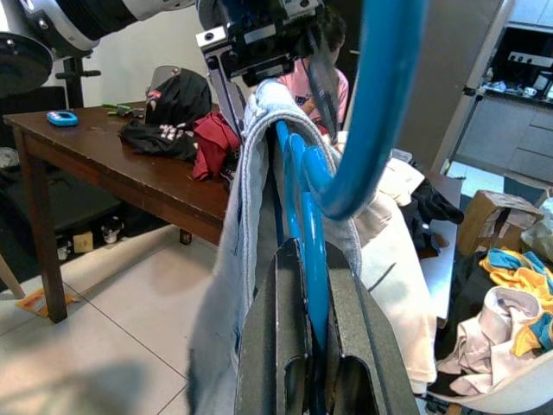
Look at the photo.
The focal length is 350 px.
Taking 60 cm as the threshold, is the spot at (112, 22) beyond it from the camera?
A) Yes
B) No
B
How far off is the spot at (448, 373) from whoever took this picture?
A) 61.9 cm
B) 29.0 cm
A
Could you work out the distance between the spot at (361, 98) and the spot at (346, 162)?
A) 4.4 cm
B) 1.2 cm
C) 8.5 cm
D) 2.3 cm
B
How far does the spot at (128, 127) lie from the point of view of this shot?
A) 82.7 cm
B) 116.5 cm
A
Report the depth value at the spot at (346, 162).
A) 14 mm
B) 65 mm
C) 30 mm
B
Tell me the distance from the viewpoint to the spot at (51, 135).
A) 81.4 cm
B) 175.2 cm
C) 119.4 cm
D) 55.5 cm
A
